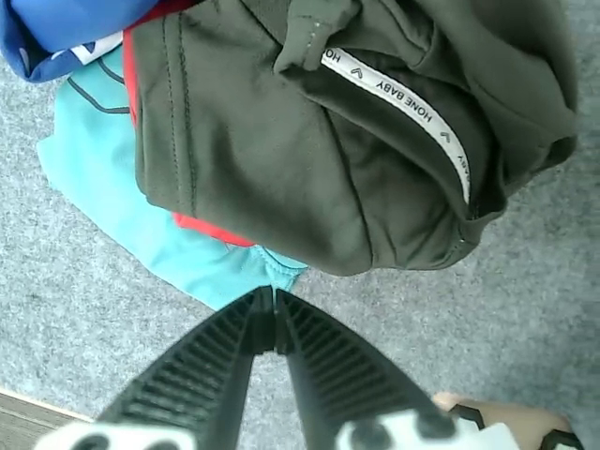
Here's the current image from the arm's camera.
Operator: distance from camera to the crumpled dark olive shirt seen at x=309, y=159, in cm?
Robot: 17.6 cm.
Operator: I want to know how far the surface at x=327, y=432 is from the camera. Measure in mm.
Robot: 78 mm.
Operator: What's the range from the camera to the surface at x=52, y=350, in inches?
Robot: 11.5 in.
